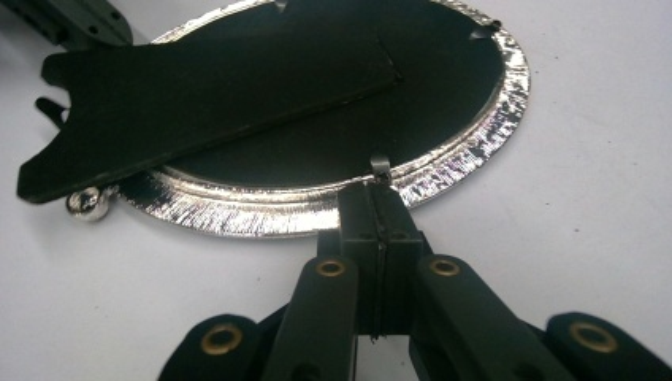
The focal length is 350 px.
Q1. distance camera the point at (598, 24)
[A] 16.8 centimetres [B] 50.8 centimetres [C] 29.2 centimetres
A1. A

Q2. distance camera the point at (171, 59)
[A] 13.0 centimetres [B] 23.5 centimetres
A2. A

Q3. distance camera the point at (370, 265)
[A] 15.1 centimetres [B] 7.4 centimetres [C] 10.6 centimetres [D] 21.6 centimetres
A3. B

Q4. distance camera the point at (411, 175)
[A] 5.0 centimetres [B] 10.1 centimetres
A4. B

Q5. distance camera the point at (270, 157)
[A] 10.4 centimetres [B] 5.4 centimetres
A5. A

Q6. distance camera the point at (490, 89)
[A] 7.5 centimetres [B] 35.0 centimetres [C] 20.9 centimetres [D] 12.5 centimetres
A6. D

